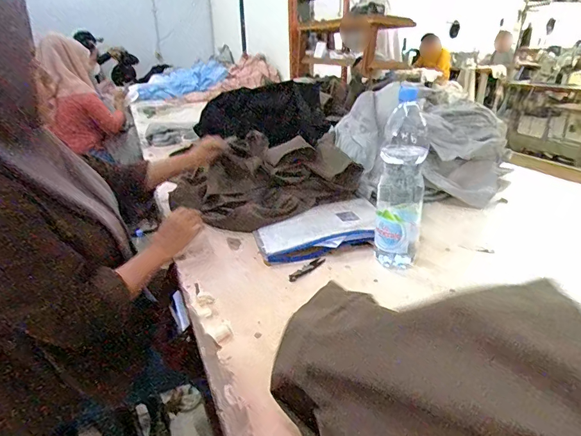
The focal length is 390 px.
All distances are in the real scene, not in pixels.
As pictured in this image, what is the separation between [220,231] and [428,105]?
30.36 inches

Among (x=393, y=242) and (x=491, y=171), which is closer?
(x=393, y=242)

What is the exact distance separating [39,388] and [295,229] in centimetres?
80.4

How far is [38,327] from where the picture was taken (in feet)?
3.017

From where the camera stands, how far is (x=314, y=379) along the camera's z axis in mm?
359

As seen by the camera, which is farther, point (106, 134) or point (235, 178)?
point (106, 134)

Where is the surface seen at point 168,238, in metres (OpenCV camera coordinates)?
(-0.252, 0.042, 0.803)

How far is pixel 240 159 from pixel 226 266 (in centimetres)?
37.6

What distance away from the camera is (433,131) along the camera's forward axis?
1.021 metres

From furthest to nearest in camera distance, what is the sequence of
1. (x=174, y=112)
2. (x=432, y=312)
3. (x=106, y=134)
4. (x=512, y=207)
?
1. (x=174, y=112)
2. (x=106, y=134)
3. (x=512, y=207)
4. (x=432, y=312)

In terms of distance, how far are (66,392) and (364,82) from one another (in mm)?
1553

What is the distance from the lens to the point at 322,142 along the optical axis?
3.812 feet

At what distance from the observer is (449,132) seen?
1.028 m

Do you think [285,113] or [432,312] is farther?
[285,113]

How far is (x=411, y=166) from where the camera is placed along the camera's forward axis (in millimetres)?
678

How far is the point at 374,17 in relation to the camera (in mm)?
2070

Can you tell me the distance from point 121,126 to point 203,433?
1872mm

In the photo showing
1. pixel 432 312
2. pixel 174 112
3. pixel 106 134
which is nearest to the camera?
pixel 432 312

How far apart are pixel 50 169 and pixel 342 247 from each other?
585 millimetres

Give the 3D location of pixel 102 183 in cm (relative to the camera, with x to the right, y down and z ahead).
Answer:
(-40.7, -7.5, 83.6)

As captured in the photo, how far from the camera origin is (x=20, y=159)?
0.652 meters

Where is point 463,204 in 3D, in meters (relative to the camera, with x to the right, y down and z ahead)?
(0.467, -0.035, 1.045)

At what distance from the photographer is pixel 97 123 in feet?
7.058
